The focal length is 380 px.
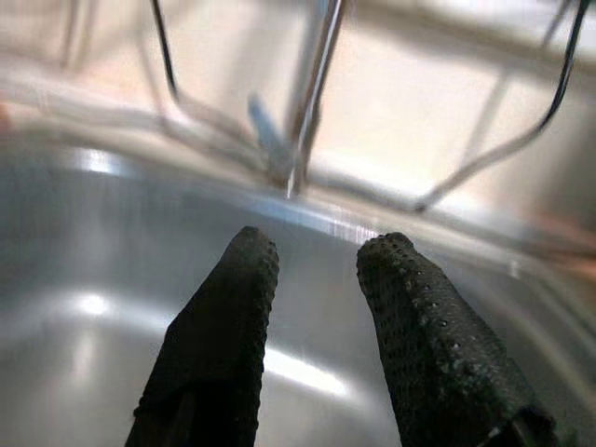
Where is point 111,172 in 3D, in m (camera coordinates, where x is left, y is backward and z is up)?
(0.176, -0.347, 0.043)

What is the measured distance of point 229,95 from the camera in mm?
425

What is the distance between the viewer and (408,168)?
1.409 feet

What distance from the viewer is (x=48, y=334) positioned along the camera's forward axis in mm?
358

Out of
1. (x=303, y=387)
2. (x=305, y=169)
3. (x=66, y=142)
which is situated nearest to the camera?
(x=66, y=142)

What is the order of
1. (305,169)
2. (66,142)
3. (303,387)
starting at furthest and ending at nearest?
(305,169) > (303,387) > (66,142)

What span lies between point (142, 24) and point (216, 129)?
138 millimetres

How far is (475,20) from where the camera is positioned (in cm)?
35.0

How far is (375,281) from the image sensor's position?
0.090m

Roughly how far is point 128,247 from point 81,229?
0.149ft

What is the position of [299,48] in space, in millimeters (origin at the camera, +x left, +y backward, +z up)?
(-2, -397, 183)

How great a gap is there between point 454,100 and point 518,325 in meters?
0.239

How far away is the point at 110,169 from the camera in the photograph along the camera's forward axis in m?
0.347

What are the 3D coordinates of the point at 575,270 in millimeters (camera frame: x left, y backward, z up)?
(-293, -388, -55)

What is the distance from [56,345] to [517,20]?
0.533 meters

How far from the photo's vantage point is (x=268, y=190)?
36.3 centimetres

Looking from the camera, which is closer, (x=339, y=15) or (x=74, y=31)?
(x=339, y=15)

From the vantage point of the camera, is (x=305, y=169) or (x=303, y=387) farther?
(x=305, y=169)

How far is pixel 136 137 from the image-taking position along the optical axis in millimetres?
388

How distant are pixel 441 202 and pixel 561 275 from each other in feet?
0.450

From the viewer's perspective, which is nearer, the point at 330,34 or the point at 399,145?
the point at 330,34

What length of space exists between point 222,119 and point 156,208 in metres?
0.137

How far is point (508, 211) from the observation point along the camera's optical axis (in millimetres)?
431
